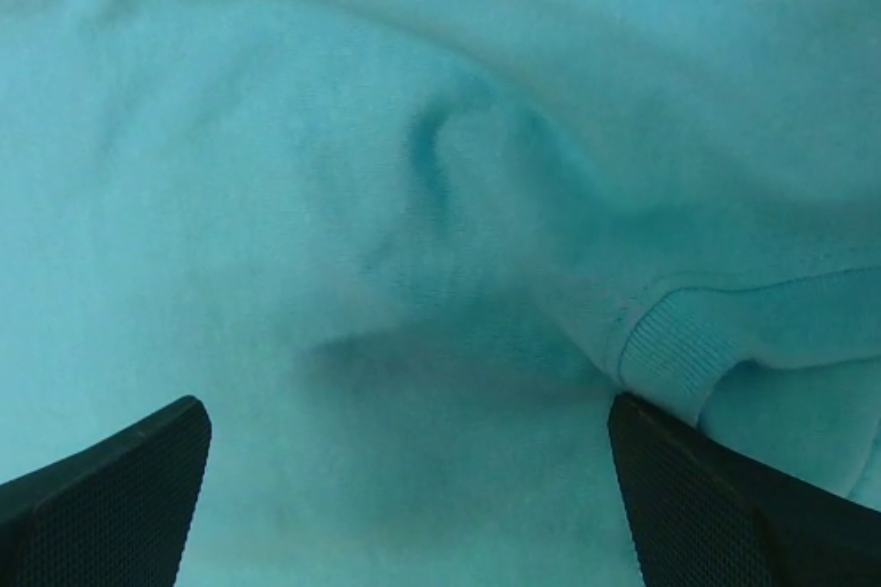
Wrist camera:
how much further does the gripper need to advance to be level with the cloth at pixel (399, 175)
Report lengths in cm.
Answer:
4 centimeters
